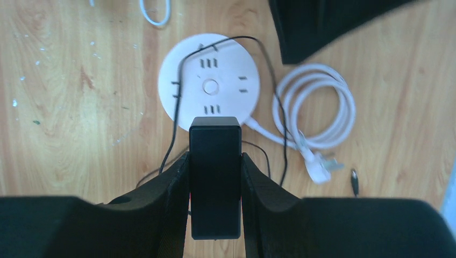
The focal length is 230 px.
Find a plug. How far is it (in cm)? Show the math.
Position in the image: (320, 165)
Edge pixels: (317, 153), (330, 178)
Size in pixels = sqrt((330 - 317)^2 + (178 - 153)^2) = 28 px
True size ≈ 3.4 cm
Depth = focal length * true size / size in pixels = 230 * 3.4 / 28 = 27.9 cm
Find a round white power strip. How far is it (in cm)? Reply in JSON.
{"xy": [220, 75], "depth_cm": 22.8}
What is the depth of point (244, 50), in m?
0.227
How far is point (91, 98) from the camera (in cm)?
23.8
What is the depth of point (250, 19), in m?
0.249
